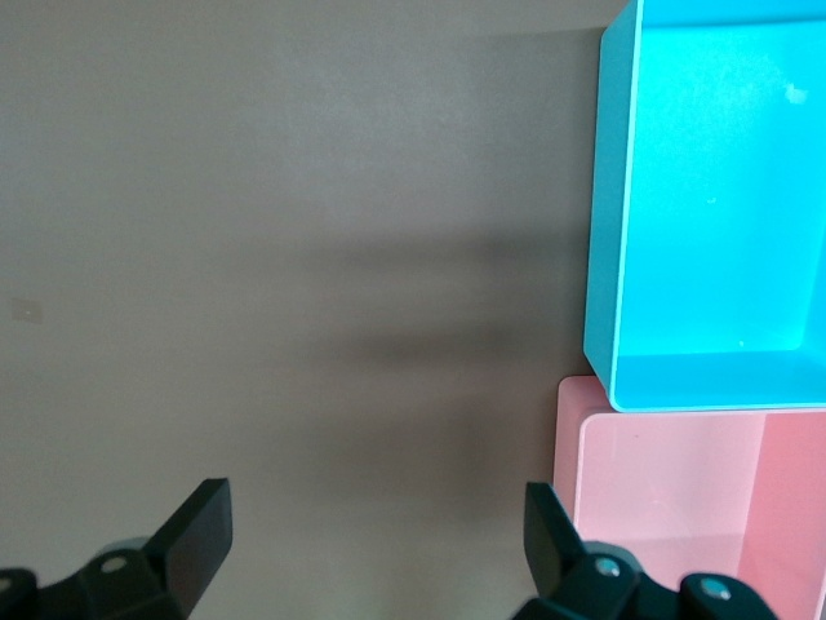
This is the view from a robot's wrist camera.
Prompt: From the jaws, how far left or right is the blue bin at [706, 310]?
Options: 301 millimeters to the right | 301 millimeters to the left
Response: 301 millimeters to the right

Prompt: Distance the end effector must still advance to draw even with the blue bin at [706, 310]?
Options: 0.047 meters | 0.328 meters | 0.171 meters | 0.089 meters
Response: 0.328 meters

